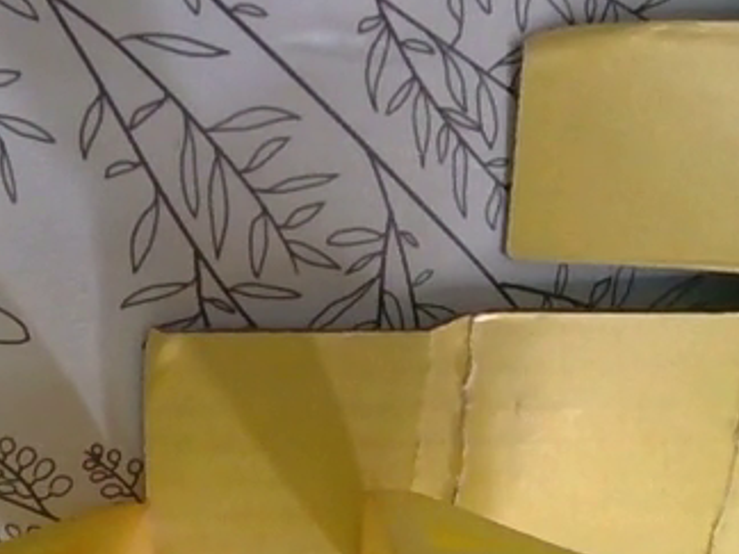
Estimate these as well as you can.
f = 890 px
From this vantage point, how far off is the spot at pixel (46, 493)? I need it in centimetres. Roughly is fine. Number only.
9
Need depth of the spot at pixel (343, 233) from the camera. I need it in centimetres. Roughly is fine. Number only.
9
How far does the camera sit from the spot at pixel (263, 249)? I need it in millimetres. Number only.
87
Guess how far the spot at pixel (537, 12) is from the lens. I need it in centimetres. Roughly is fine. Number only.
9
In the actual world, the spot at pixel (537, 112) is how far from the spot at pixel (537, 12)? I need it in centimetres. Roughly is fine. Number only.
1
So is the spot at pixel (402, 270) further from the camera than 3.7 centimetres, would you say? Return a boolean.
True
